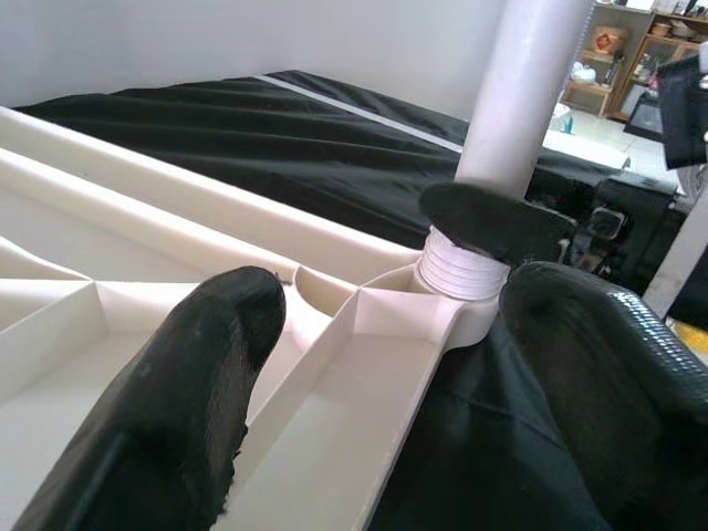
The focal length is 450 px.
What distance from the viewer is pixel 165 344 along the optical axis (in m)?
0.065

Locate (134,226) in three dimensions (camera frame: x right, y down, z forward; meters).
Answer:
(-0.137, -0.022, 0.269)

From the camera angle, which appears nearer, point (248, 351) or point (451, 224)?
point (248, 351)

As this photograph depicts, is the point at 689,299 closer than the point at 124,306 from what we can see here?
Yes

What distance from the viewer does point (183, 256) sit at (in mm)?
256

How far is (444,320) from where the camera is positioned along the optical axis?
234 millimetres

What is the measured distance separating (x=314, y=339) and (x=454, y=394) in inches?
3.13

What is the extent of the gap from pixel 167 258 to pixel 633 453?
245 mm

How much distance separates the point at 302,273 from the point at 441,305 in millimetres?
75

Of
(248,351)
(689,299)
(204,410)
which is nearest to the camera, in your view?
(204,410)

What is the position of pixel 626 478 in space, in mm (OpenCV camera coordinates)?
(38, 31, 64)

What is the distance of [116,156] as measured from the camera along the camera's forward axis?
0.317 meters

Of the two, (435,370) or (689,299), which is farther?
(435,370)

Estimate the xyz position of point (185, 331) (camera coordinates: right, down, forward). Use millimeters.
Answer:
(-26, 10, 67)

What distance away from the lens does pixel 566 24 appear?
17.0cm

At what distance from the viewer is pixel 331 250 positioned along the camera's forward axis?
0.886ft

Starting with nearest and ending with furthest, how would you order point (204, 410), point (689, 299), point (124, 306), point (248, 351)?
point (204, 410) → point (248, 351) → point (689, 299) → point (124, 306)

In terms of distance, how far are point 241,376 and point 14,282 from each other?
199mm

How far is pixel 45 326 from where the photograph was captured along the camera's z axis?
0.196 m

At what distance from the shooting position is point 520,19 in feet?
0.570

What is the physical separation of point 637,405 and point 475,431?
16.4cm

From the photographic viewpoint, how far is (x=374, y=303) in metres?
0.233

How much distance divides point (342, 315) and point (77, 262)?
0.497 ft
